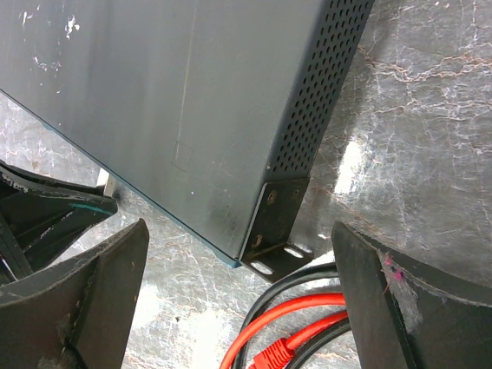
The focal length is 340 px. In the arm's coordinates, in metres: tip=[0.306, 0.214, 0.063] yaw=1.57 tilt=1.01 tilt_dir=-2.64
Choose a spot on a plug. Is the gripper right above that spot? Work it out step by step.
Plug: pixel (264, 363)
Where the gripper would land: (255, 228)
Offset right in the picture ≈ -0.011 m, ignoring height (the point only appears right of the landing spot because of the viewpoint)
Offset up in the picture ≈ -0.079 m
Picture right, in the arm's axes = (cos(yaw), sin(yaw)) = (cos(1.57), sin(1.57)) = (0.001, 1.000)
Picture up, in the arm's axes = (-sin(yaw), cos(yaw)) = (-1.000, 0.001)
Move = offset right * picture right + offset up * picture up = -0.011 * (0.001, 1.000) + (-0.079) * (-1.000, 0.001) = (0.079, -0.011) m
Target = tip + move = (0.306, 0.214) + (0.079, -0.011) = (0.385, 0.203) m
Length of the move = sqrt(0.079^2 + (-0.011)^2) = 0.080 m
Lined up (within 0.02 m)? 0.080 >= 0.02, so no
